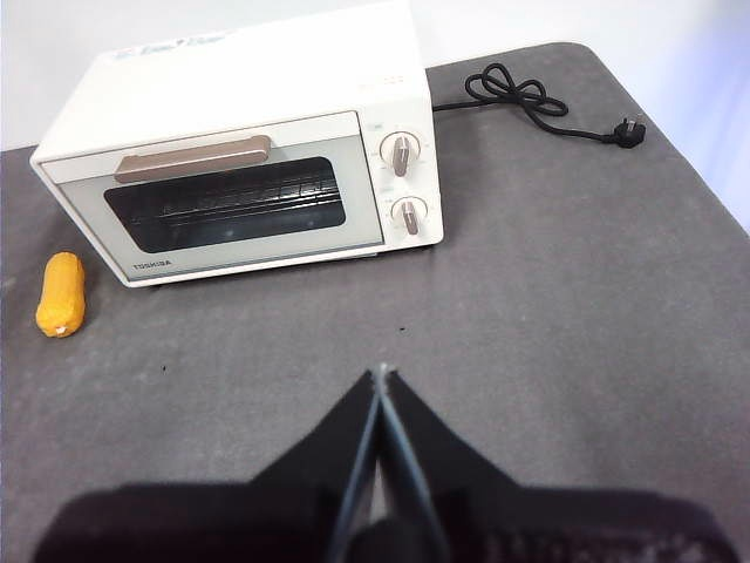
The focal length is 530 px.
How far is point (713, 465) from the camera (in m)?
0.407
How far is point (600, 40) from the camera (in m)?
0.891
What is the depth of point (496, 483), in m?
0.080
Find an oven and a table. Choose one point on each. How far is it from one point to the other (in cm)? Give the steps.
Oven: pixel (236, 70), depth ≈ 52.0 cm
Table: pixel (563, 305), depth ≈ 52.8 cm
Gap across the image ≈ 39.7 cm
Depth gap = 52.8 − 52.0 = 0.8 cm
Distance = √(gap across the image² + depth gap²) = √(39.7² + 0.8²) = 39.7 cm
